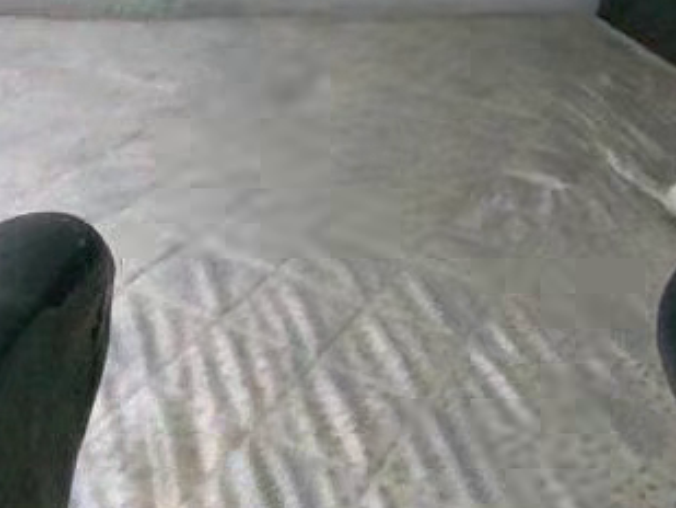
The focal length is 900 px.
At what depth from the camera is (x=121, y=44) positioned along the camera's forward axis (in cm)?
131.1

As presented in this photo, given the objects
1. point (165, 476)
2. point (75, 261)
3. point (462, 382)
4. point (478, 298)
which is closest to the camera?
point (75, 261)

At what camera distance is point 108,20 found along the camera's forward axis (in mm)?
1382

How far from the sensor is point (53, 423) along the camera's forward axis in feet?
0.28

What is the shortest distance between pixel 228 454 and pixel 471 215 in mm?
456

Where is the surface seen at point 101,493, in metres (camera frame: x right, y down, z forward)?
(-0.162, 0.165, 0.621)

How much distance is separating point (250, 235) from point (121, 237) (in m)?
0.13

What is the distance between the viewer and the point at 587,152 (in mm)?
1197

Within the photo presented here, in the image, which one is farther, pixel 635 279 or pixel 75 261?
pixel 635 279

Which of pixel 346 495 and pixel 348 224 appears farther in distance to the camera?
pixel 348 224

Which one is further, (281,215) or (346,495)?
(281,215)

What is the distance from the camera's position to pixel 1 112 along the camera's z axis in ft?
3.55

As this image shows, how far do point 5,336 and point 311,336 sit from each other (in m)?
0.72

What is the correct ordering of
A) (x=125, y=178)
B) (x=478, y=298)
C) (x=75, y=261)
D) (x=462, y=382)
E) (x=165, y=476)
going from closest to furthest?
(x=75, y=261) → (x=165, y=476) → (x=462, y=382) → (x=478, y=298) → (x=125, y=178)

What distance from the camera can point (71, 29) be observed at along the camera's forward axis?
1.34m

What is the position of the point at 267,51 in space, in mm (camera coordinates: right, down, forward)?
(-105, -309, 1356)

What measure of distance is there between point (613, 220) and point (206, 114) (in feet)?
1.71

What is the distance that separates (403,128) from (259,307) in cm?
45.9

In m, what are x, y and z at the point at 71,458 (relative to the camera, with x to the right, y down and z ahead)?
(-0.028, 0.021, 0.093)

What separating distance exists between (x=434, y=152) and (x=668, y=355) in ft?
3.42

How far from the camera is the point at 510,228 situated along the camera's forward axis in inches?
39.19

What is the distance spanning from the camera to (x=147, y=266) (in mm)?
851

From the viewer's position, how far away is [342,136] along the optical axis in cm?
113.6
